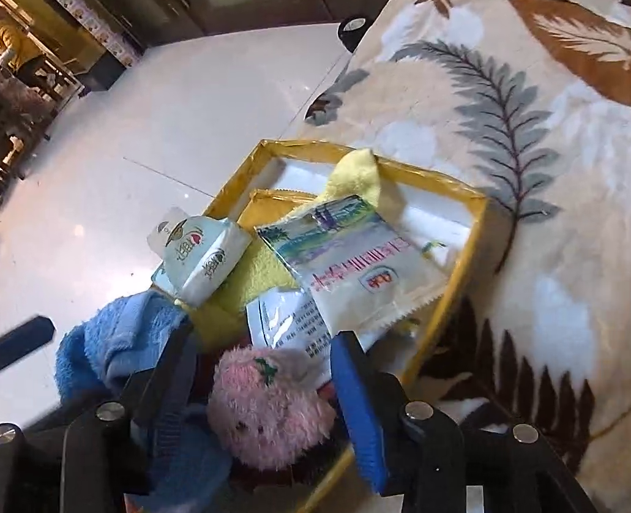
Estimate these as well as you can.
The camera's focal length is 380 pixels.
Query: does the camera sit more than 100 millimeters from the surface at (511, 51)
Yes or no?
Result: Yes
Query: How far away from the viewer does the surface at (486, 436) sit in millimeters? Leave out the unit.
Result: 76
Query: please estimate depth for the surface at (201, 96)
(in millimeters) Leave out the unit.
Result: 1340
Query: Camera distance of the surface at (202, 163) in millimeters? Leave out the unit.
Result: 1115
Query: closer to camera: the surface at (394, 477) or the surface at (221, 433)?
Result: surface at (394, 477)
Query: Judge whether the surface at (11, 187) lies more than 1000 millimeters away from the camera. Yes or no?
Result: Yes
